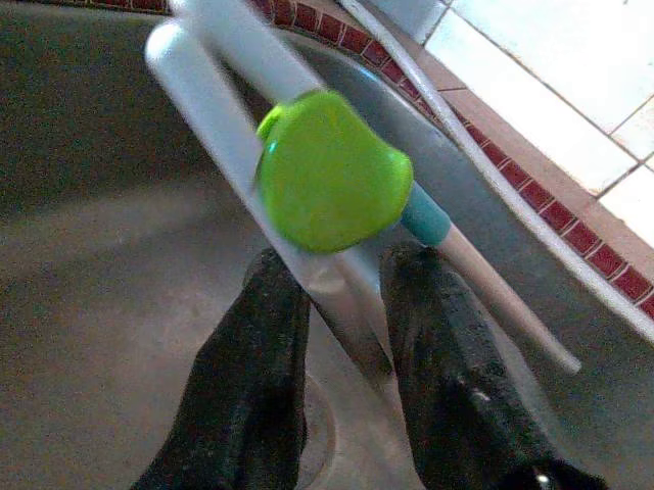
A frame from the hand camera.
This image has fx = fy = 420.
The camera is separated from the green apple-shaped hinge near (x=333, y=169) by 6.7cm.
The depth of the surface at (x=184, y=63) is 6.3cm.
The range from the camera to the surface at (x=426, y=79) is 29.1cm.
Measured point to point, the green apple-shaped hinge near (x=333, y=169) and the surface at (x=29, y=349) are 25.0cm apart.
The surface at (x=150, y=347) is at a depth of 25.9cm.
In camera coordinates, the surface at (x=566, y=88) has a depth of 30.2cm.
